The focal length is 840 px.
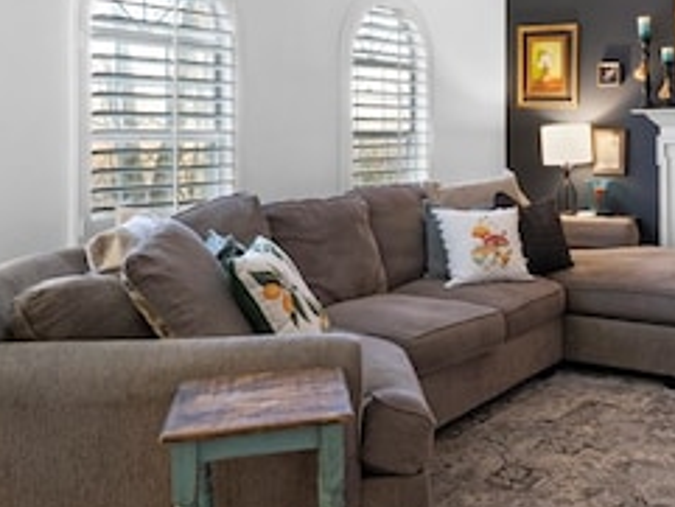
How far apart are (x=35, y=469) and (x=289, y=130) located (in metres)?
2.41

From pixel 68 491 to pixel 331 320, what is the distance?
1299mm

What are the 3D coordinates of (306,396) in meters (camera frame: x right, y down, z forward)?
(-0.05, 0.32, 2.03)

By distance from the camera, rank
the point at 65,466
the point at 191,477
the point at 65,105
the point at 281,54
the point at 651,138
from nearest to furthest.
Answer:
the point at 191,477 → the point at 65,466 → the point at 65,105 → the point at 281,54 → the point at 651,138

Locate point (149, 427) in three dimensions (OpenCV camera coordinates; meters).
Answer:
(-0.44, 0.42, 2.30)

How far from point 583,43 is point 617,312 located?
236 cm

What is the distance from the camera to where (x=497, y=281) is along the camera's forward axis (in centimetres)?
406

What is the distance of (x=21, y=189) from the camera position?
11.3 ft

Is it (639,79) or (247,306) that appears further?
(639,79)

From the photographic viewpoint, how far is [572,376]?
162 inches

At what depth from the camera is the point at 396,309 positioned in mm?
3529

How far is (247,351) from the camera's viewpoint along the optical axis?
7.42 feet

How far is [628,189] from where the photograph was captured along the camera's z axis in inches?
213

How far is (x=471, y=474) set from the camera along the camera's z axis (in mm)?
3073

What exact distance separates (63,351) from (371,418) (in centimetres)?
79

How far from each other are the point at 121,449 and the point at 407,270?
6.90 ft

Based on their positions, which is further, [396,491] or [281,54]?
[281,54]

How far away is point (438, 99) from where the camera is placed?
5.38m

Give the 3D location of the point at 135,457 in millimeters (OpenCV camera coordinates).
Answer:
(-475, 496, 2321)

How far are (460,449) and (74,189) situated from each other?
1.82 meters

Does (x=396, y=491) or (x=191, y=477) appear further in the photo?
(x=396, y=491)

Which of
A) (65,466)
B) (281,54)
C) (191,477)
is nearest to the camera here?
(191,477)

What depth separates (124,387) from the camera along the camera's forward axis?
2.28 metres
